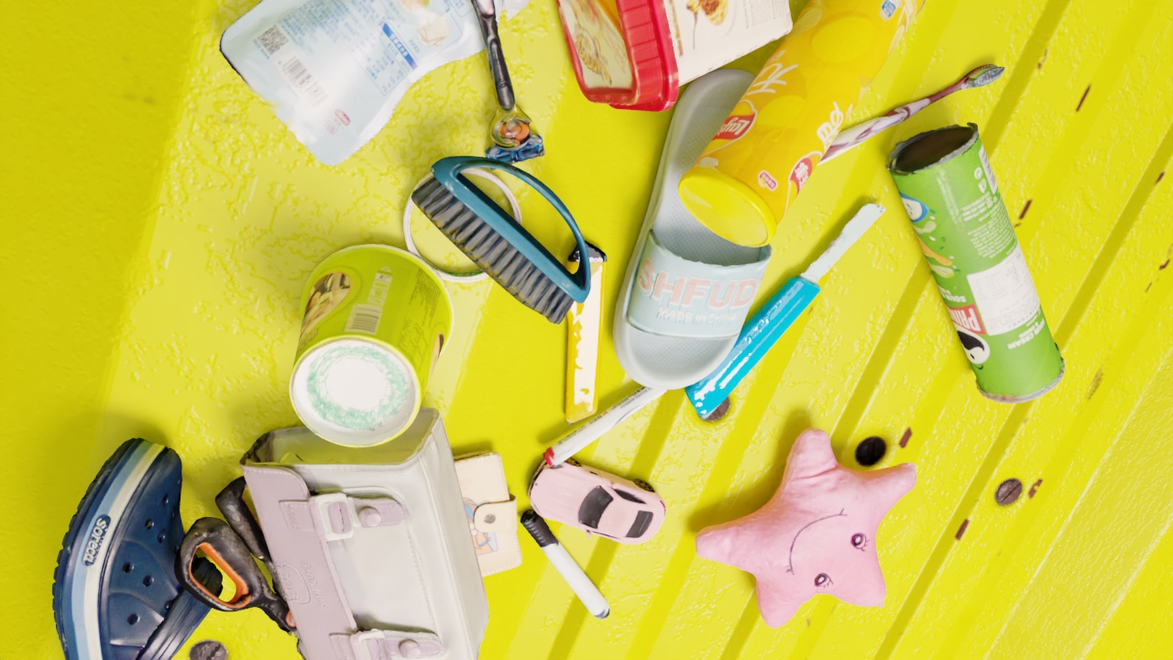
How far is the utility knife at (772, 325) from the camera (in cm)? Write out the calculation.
Opposite edges: (882, 207), (695, 410)
True span parallel to the image plane: about 22.6 cm
Span in the image = sqrt((882 - 695)^2 + (410 - 207)^2) = 276 px
Focal length: about 840 px
Depth = focal length * true span / span in the image = 840 * 22.6 / 276 = 68.8 cm
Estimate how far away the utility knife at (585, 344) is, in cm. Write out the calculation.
Opposite edges: (589, 243), (577, 421)
True span parallel to the image plane: about 14.1 cm
Span in the image = sqrt((589 - 577)^2 + (421 - 243)^2) = 178 px
Depth = focal length * true span / span in the image = 840 * 14.1 / 178 = 66.5 cm
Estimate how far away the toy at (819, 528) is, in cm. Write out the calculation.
Opposite edges: (761, 616), (914, 465)
True span parallel to the image plane: about 19.0 cm
Span in the image = sqrt((914 - 761)^2 + (616 - 465)^2) = 215 px
Depth = focal length * true span / span in the image = 840 * 19.0 / 215 = 74.2 cm
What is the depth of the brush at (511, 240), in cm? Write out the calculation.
Opposite edges: (436, 161), (589, 292)
True span parallel to the image plane: about 14.0 cm
Span in the image = sqrt((589 - 436)^2 + (292 - 161)^2) = 201 px
Depth = focal length * true span / span in the image = 840 * 14.0 / 201 = 58.5 cm
